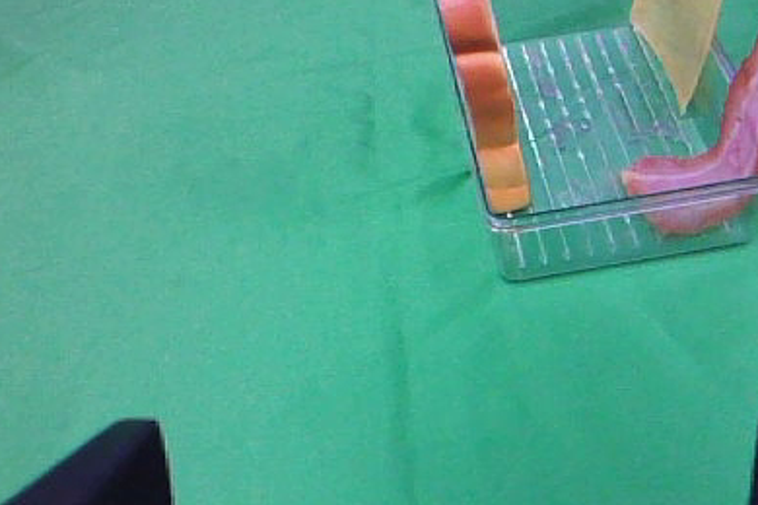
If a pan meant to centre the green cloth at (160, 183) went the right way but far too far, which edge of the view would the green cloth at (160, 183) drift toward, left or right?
right

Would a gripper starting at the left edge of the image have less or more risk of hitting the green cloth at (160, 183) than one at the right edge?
more

